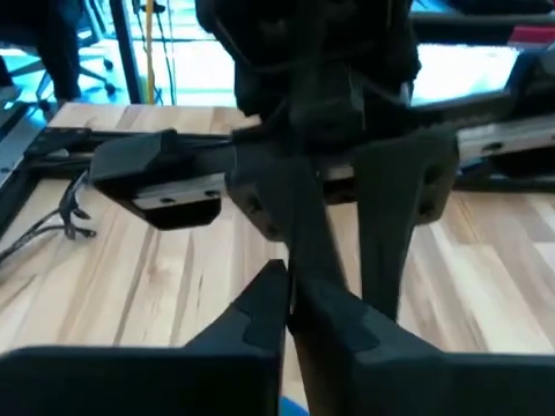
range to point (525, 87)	112 millimeters
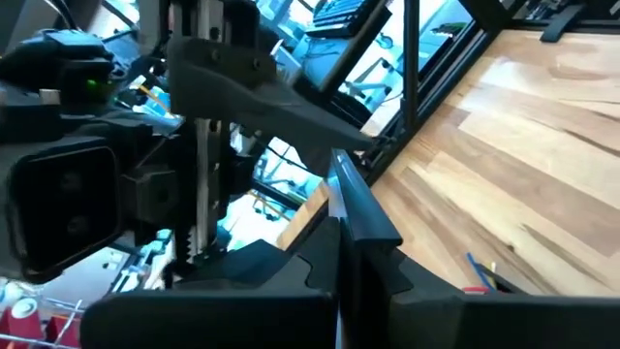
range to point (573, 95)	392 millimeters
